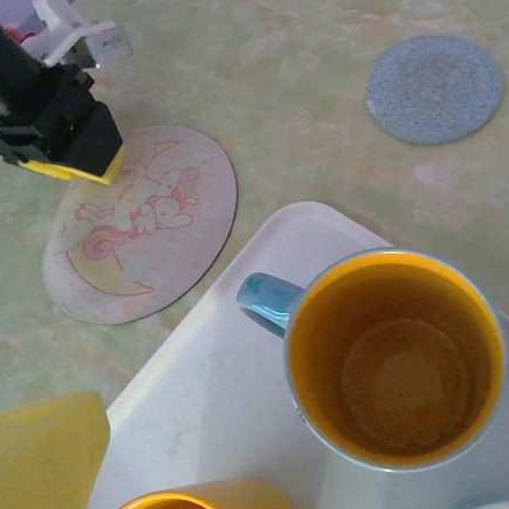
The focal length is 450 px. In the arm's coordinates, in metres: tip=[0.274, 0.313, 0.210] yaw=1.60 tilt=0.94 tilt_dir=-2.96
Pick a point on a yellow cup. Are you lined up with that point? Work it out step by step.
Yellow cup: at (240, 492)
Where the gripper would land if lowered straight down: (400, 445)
Offset right in the image ≈ -0.075 m
Offset up in the image ≈ -0.021 m
Image right, in the arm's axes = (cos(yaw), sin(yaw)) = (cos(1.60), sin(1.60)) = (-0.029, 1.000)
Image up, in the arm's axes = (-sin(yaw), cos(yaw)) = (-1.000, -0.029)
Move = offset right * image right + offset up * image up = -0.075 * (-0.029, 1.000) + (-0.021) * (-1.000, -0.029) = (0.023, -0.074) m
Goal = tip + move = (0.274, 0.313) + (0.023, -0.074) = (0.297, 0.239) m
Length of the move = sqrt(0.023^2 + (-0.074)^2) = 0.077 m
Lined up (within 0.02 m)? 0.077 >= 0.02, so no
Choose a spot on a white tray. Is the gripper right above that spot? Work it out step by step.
White tray: at (206, 413)
Where the gripper would land if lowered straight down: (400, 445)
Offset right in the image ≈ -0.121 m
Offset up in the image ≈ 0.022 m
Image right, in the arm's axes = (cos(yaw), sin(yaw)) = (cos(1.60), sin(1.60)) = (-0.029, 1.000)
Image up, in the arm's axes = (-sin(yaw), cos(yaw)) = (-1.000, -0.029)
Move = offset right * image right + offset up * image up = -0.121 * (-0.029, 1.000) + 0.022 * (-1.000, -0.029) = (-0.018, -0.122) m
Goal = tip + move = (0.274, 0.313) + (-0.018, -0.122) = (0.256, 0.191) m
Length of the move = sqrt((-0.018)^2 + (-0.122)^2) = 0.123 m
Lined up (within 0.02 m)? 0.123 >= 0.02, so no
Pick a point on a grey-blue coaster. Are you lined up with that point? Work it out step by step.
Grey-blue coaster: at (436, 86)
Where the gripper would land if lowered straight down: (400, 445)
Offset right in the image ≈ 0.053 m
Offset up in the image ≈ 0.256 m
Image right, in the arm's axes = (cos(yaw), sin(yaw)) = (cos(1.60), sin(1.60)) = (-0.029, 1.000)
Image up, in the arm's axes = (-sin(yaw), cos(yaw)) = (-1.000, -0.029)
Move = offset right * image right + offset up * image up = 0.053 * (-0.029, 1.000) + 0.256 * (-1.000, -0.029) = (-0.258, 0.046) m
Goal = tip + move = (0.274, 0.313) + (-0.258, 0.046) = (0.016, 0.359) m
Length of the move = sqrt((-0.258)^2 + 0.046^2) = 0.262 m
Lined up (within 0.02 m)? 0.262 >= 0.02, so no
